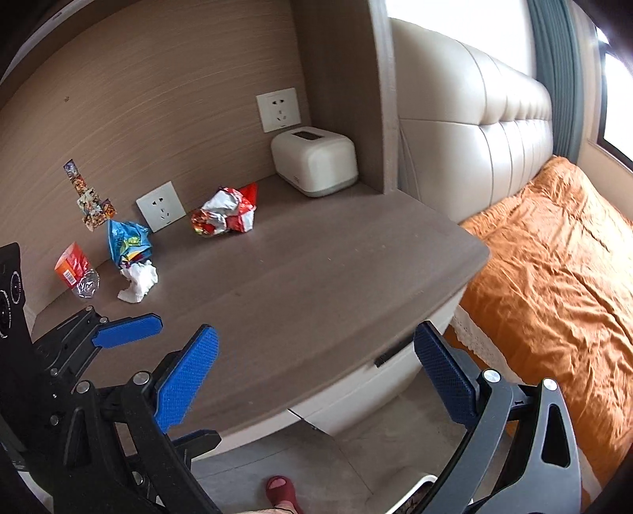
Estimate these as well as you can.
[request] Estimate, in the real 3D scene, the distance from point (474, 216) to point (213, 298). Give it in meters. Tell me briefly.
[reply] About 0.705 metres.
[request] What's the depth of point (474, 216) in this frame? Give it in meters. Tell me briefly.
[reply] That's 0.604 metres.
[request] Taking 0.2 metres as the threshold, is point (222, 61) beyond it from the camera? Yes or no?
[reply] Yes
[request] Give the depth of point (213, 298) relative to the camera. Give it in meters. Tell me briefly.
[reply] It's 0.283 metres away.
